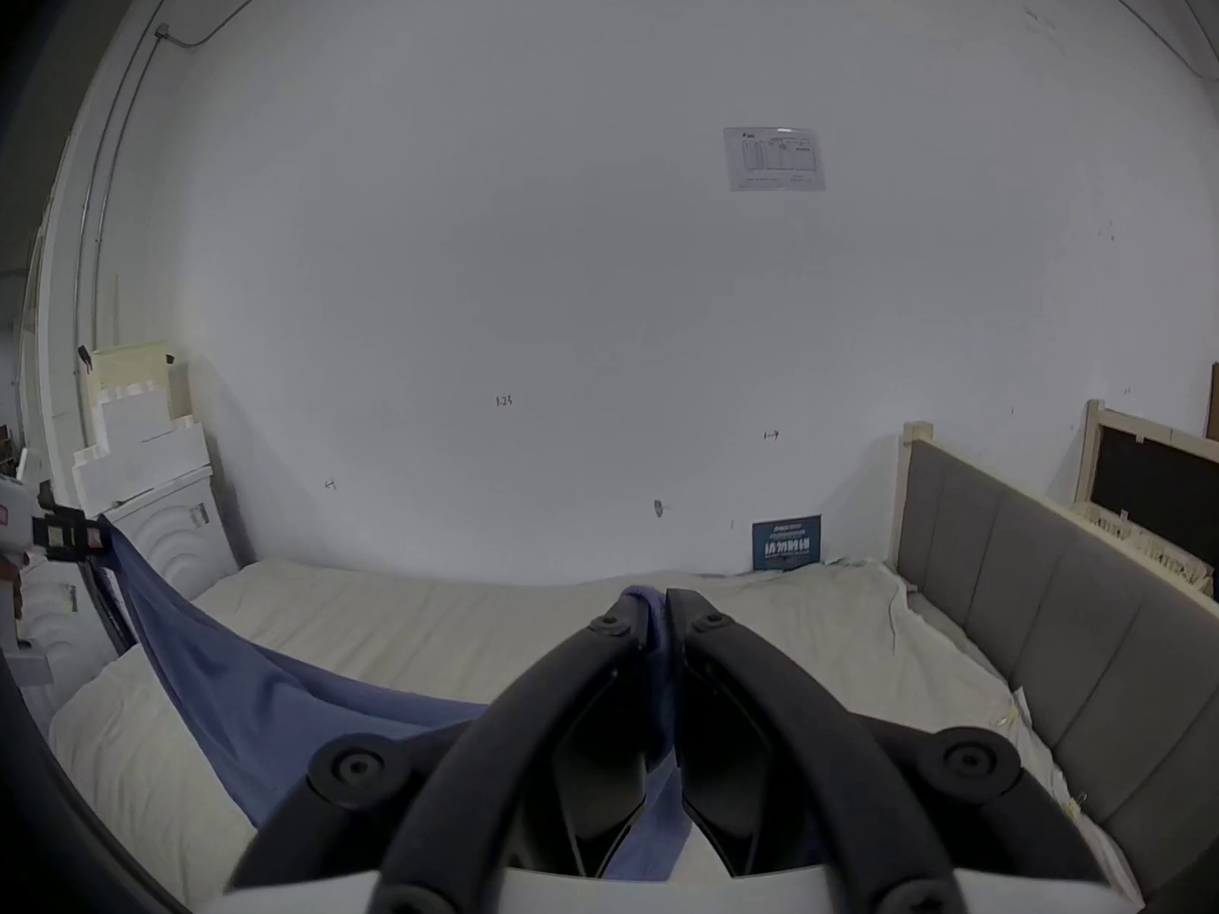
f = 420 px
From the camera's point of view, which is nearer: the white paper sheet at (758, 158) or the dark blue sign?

The white paper sheet is nearer.

